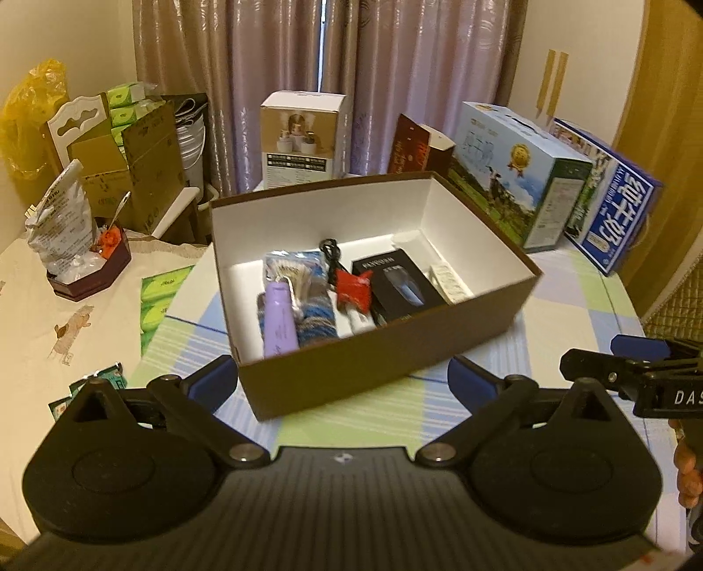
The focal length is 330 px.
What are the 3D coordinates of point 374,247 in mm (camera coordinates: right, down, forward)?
(49, -50, 524)

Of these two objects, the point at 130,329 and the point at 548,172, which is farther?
the point at 130,329

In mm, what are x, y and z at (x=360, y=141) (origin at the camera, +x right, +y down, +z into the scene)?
(82, -638, 1431)

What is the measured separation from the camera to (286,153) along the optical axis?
1.796ft

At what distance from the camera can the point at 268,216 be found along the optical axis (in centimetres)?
43.5

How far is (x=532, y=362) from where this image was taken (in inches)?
15.06

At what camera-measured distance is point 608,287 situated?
1.633 ft

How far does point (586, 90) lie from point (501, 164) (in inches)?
17.83

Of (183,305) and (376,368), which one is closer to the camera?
(376,368)

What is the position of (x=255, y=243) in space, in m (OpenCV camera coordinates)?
(-0.126, -0.051, 0.457)

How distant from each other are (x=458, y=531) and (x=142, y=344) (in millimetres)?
674

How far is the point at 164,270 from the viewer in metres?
0.830

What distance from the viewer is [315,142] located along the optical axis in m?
0.527

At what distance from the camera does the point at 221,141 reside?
142.7cm

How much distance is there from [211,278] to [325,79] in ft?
3.792

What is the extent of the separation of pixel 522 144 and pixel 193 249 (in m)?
0.872

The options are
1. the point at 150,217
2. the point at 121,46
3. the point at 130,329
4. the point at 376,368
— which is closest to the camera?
the point at 376,368

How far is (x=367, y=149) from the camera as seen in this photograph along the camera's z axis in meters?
1.438

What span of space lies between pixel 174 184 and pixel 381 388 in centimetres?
122.2

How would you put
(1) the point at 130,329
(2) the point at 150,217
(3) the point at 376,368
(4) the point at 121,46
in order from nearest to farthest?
1. (3) the point at 376,368
2. (1) the point at 130,329
3. (2) the point at 150,217
4. (4) the point at 121,46

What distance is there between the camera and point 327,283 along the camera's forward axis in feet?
1.458

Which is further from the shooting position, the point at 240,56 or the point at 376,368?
the point at 240,56

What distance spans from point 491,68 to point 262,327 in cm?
138.1
